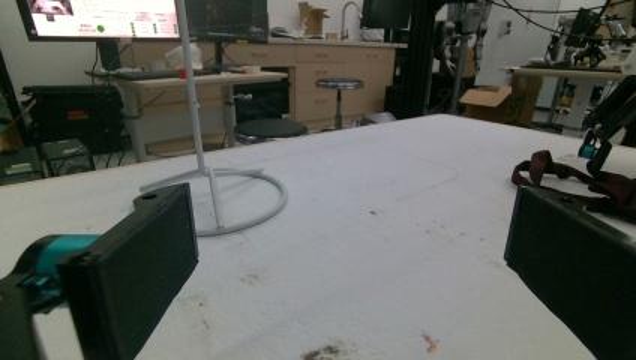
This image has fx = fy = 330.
Query: Is the spot at (68,332) nearer to the point the photo was taken from than the spot at (290,257)?
(a) Yes
(b) No
Result: a
Query: distance the spot at (486,188) and the spot at (68,332)
(a) 0.11 metres
(b) 0.36 metres
(c) 0.20 metres
Result: b
Query: Is it the spot at (533,84) or the spot at (486,188) that's closer to the camera?
(a) the spot at (486,188)
(b) the spot at (533,84)
Result: a
Query: Please report the distance between the lens and the spot at (54,119).
(a) 2.13 metres
(b) 3.49 metres
Result: a
Query: the spot at (63,45) or the spot at (363,54) nearer to camera
(a) the spot at (63,45)
(b) the spot at (363,54)
Result: a
Query: Estimate the true distance between the spot at (54,119) and the spot at (290,257).
(a) 4.27 metres
(b) 2.60 metres
(c) 0.96 metres
(d) 1.58 metres
Result: b
